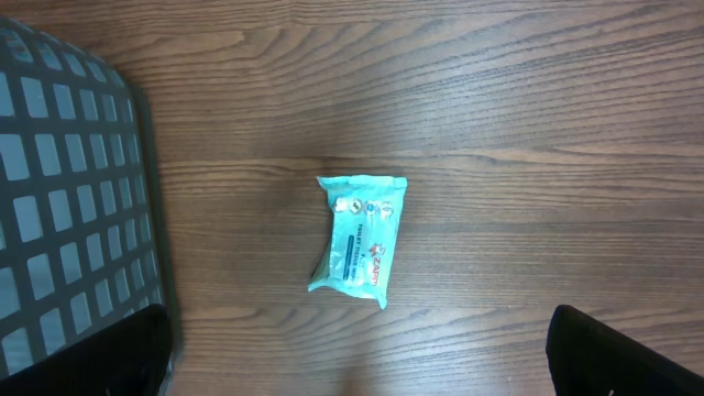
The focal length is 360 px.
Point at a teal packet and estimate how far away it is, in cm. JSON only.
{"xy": [365, 197], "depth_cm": 34.2}
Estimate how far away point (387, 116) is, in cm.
34.1
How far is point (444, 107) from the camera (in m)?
0.34
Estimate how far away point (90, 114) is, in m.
0.26
